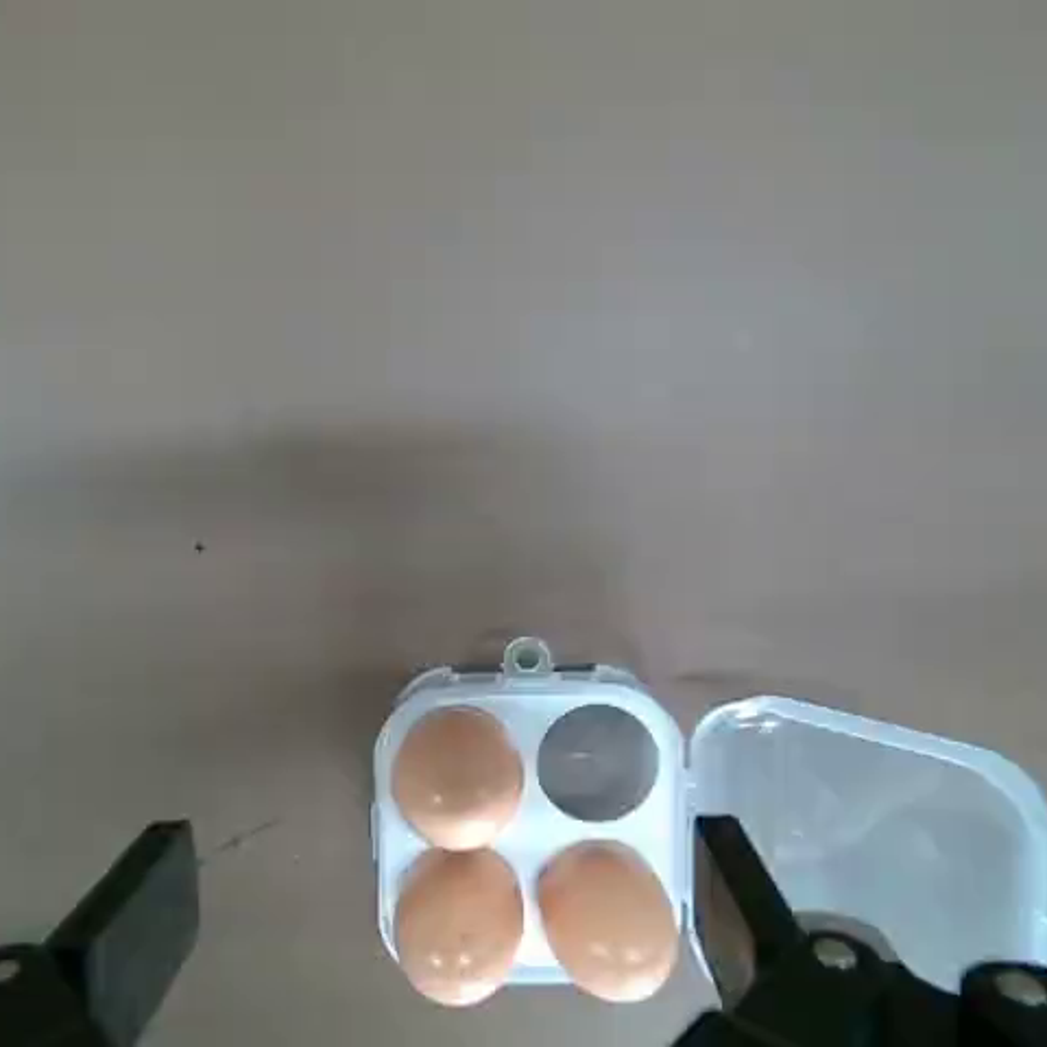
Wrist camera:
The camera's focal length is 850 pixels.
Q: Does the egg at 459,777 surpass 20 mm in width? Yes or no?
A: Yes
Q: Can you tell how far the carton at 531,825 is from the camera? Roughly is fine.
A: Depth: 28 cm.
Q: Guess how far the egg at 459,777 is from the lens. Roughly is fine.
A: The depth is 26 cm.
